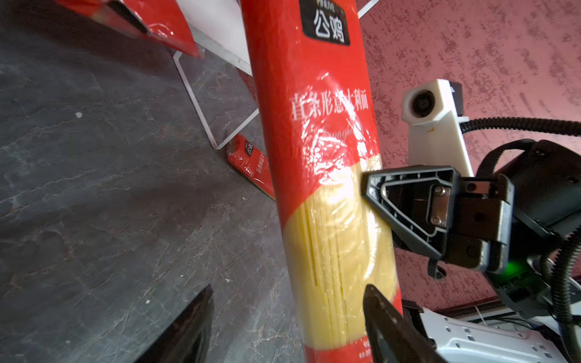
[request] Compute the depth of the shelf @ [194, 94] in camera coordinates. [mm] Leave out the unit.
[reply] 407
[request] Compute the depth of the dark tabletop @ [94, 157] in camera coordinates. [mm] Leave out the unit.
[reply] 215
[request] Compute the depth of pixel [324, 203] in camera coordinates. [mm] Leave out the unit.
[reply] 122
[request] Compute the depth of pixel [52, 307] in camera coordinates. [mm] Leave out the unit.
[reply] 149
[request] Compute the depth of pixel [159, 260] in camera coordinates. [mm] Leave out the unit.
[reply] 218
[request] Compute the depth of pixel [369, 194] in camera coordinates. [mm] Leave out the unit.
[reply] 133
